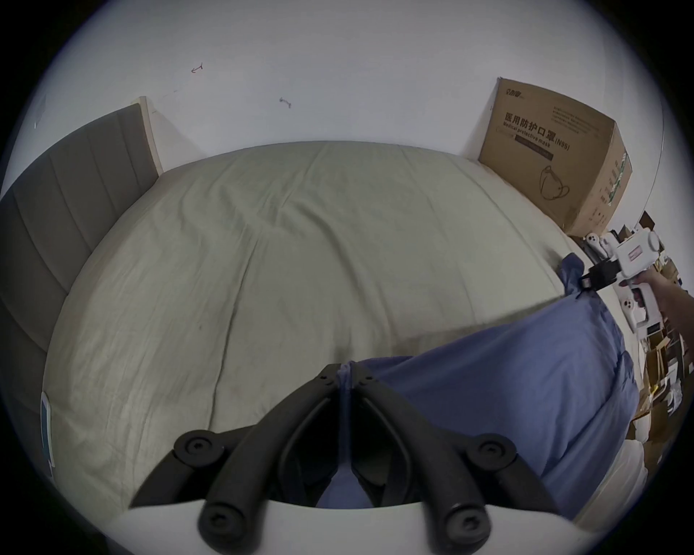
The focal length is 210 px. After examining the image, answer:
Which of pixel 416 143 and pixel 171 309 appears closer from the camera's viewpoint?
pixel 171 309

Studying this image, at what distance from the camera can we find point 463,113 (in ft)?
2.065

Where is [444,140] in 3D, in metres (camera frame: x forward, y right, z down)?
(0.733, 0.443, -0.631)

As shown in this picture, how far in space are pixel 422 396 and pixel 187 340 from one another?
8.90 inches

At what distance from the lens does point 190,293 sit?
0.200m

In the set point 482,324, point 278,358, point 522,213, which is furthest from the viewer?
point 522,213

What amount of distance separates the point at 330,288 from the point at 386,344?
8.2cm

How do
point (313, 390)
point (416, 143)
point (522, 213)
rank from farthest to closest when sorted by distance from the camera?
point (416, 143) > point (522, 213) > point (313, 390)

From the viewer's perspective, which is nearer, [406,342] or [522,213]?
[406,342]

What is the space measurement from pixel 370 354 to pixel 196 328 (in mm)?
178

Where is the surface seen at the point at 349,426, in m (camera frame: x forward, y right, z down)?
(0.080, 0.001, 0.069)

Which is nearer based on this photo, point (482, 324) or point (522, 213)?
point (482, 324)

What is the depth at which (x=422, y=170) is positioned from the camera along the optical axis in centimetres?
50.3

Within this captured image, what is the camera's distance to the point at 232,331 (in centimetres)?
17.6

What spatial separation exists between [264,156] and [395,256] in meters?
0.552

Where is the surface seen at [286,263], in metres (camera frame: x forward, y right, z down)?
(0.237, -0.072, -0.018)

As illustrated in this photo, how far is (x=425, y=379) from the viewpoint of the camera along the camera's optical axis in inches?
5.61

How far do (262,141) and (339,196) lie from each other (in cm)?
57.8

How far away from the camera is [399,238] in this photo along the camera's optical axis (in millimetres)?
281

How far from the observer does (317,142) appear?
0.654m

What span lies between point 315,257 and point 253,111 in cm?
73.1

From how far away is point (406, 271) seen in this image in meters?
0.240

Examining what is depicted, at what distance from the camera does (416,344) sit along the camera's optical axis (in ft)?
0.588
